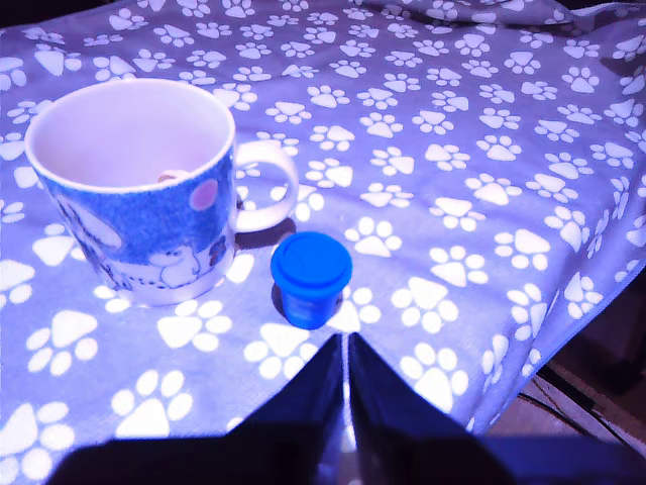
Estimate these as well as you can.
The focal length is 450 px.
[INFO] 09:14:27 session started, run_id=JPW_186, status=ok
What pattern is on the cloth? White paw prints
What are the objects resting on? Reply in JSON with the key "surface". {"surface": "fabric-covered table"}
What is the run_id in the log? The run_id in the log is JPW_186.
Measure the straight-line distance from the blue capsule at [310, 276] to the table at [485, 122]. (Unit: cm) around 24.8 cm
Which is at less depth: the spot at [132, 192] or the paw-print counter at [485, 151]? the spot at [132, 192]
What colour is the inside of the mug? The inside of the mug looks white with a pinkish tint.
